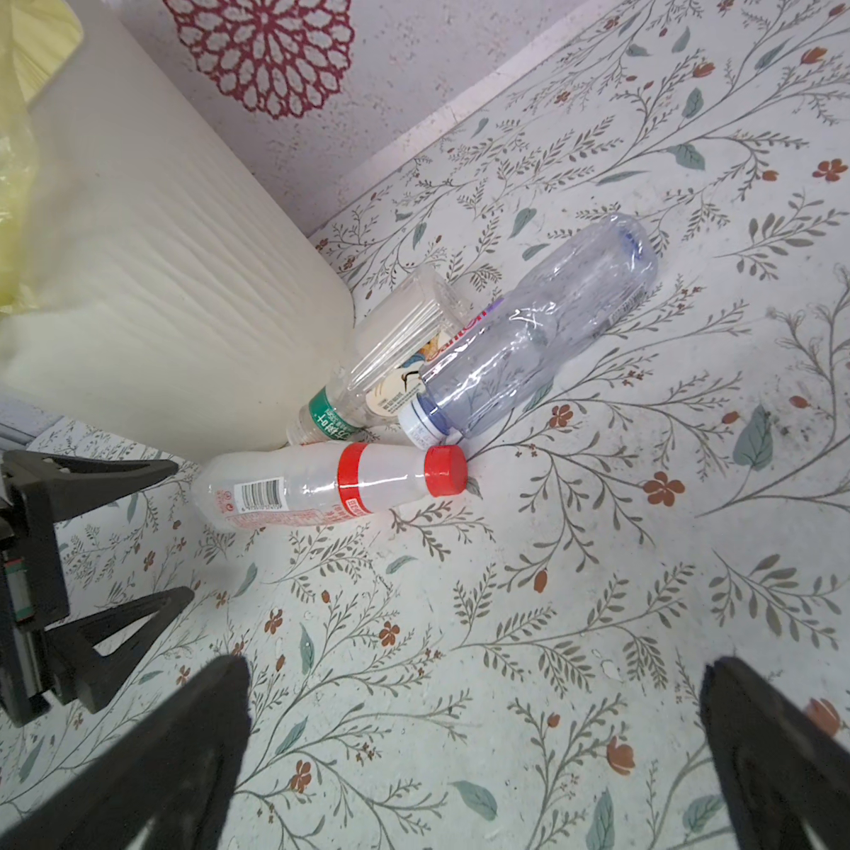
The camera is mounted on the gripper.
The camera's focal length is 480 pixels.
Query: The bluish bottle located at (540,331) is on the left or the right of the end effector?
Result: My answer: right.
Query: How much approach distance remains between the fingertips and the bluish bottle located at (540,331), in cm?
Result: Still 21 centimetres.
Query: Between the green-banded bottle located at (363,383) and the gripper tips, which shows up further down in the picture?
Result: The gripper tips are further down in the picture.
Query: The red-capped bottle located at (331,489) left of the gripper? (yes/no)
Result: yes
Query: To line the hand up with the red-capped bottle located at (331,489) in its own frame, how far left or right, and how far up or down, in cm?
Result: In the gripper's frame, pointing the fingers straight at the red-capped bottle located at (331,489) calls for a shift of 9 centimetres to the left and 9 centimetres down.
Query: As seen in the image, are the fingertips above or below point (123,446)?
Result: In the image, the fingertips are below point (123,446).
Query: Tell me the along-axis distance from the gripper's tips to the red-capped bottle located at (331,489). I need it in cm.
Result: Around 19 centimetres to go.
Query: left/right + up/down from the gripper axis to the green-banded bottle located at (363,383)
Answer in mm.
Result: It's 77 millimetres to the left and 42 millimetres down.
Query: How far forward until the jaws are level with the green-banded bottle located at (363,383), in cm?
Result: 24 centimetres.
